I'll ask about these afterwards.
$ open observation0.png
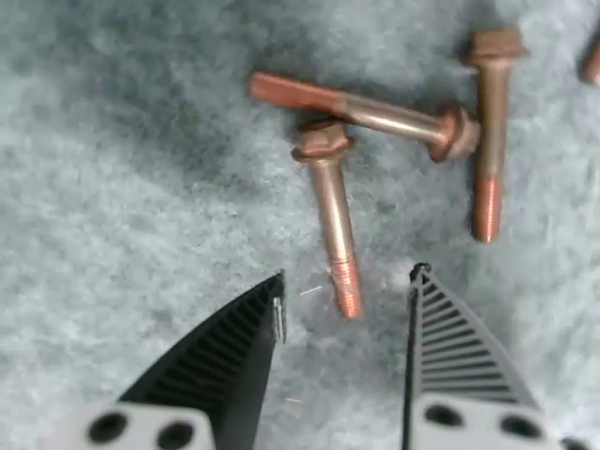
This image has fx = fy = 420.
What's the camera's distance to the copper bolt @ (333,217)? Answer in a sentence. The distance from the camera to the copper bolt @ (333,217) is 14.2 cm.
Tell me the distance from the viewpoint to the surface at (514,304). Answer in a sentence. Judging by eye, the surface at (514,304) is 18.2 cm from the camera.
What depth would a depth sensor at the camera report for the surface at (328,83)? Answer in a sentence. The surface at (328,83) appears at a camera distance of 13.7 cm.
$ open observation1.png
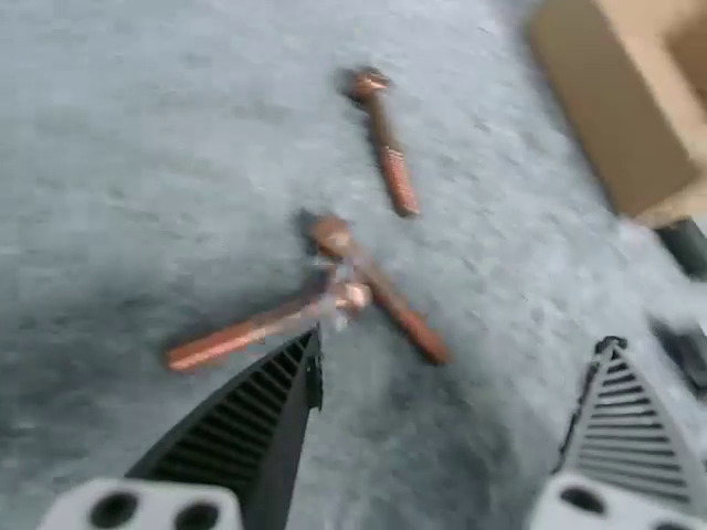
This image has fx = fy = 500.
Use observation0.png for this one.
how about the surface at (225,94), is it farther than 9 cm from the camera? Yes.
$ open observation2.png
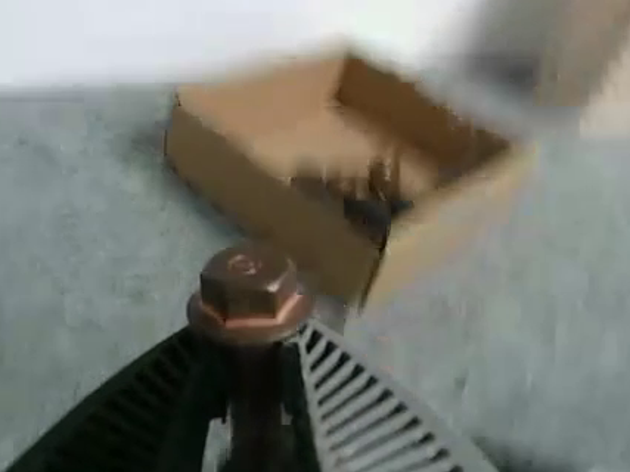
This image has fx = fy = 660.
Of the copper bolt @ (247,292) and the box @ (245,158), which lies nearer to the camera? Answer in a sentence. Of the copper bolt @ (247,292) and the box @ (245,158), the shallower in depth is the copper bolt.
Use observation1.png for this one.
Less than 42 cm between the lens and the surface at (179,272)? Yes.
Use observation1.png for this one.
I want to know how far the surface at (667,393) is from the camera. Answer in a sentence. The camera is separated from the surface at (667,393) by 24.4 cm.
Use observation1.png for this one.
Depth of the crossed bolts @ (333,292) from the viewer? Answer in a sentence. The camera is separated from the crossed bolts @ (333,292) by 19.2 cm.
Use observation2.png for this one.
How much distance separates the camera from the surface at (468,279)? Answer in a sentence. Judging by eye, the surface at (468,279) is 36.3 cm from the camera.
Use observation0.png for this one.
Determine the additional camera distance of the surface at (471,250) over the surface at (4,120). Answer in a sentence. The surface at (471,250) is farther from the camera than the surface at (4,120) by 4.9 cm.
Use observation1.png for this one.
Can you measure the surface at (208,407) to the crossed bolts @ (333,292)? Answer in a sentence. The real-world distance between the surface at (208,407) and the crossed bolts @ (333,292) is approximately 9.8 cm.
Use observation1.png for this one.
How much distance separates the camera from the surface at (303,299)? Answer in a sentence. The range from the camera to the surface at (303,299) is 19.0 cm.
